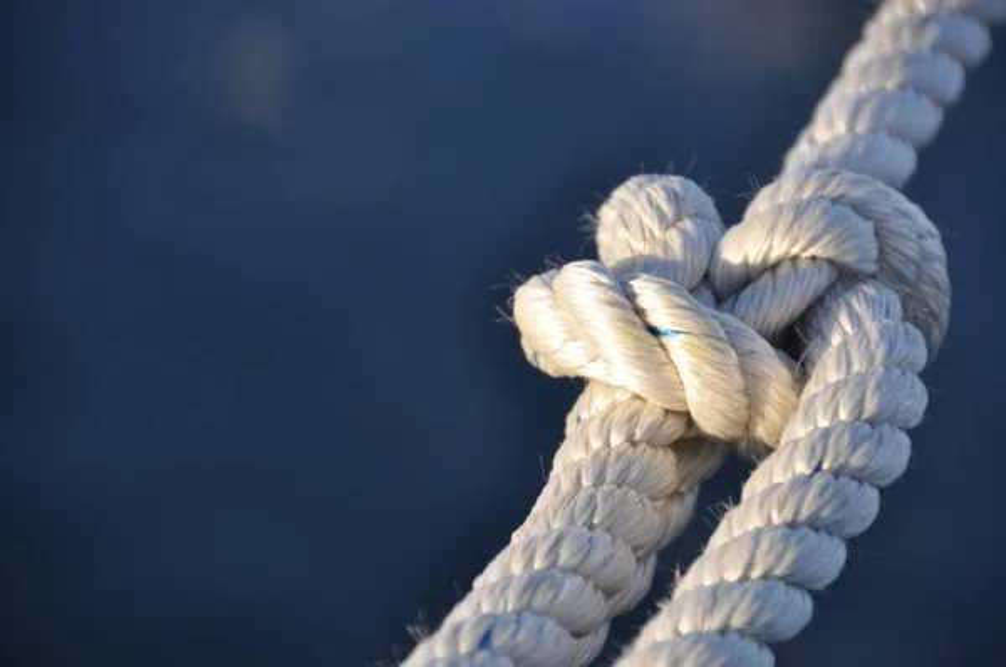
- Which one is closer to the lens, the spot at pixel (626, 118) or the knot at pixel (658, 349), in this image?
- the knot at pixel (658, 349)
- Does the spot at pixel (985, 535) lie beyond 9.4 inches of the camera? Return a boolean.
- true
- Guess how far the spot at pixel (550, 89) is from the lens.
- 44.4 centimeters
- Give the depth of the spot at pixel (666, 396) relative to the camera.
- 33.6 centimeters
